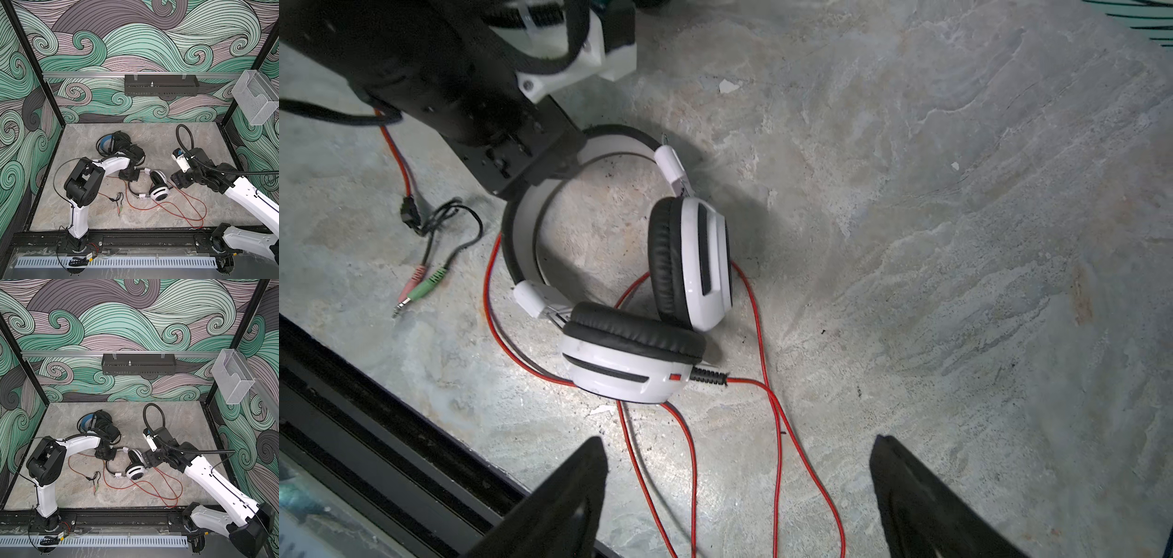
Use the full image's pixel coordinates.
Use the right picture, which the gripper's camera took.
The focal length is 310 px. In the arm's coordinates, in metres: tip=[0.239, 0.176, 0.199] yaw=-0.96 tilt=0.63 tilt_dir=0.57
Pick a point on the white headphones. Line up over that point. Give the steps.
White headphones: pixel (691, 271)
Spot straight below the gripper: (728, 376)
Offset right in the image ≈ -0.026 m
Offset up in the image ≈ 0.071 m
Image right, in the arm's axes = (cos(yaw), sin(yaw)) = (cos(-0.96), sin(-0.96)) = (0.574, -0.819)
Image up, in the arm's axes = (-sin(yaw), cos(yaw)) = (0.819, 0.574)
Move = offset right × image right + offset up × image up = -0.026 × (0.574, -0.819) + 0.071 × (0.819, 0.574) = (0.043, 0.062) m
New position = tip + move = (0.239, 0.176) + (0.043, 0.062) = (0.282, 0.238) m
Length of the move = √(0.043² + 0.062²) = 0.075 m
Lined up before the move (within 0.02 m)? 0.075 ≥ 0.02, so no
